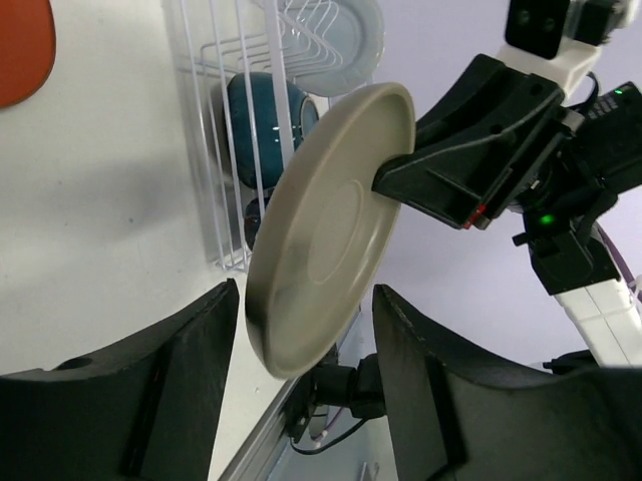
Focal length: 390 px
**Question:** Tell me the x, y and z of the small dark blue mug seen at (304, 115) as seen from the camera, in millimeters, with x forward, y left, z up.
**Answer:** 384, 15, 125

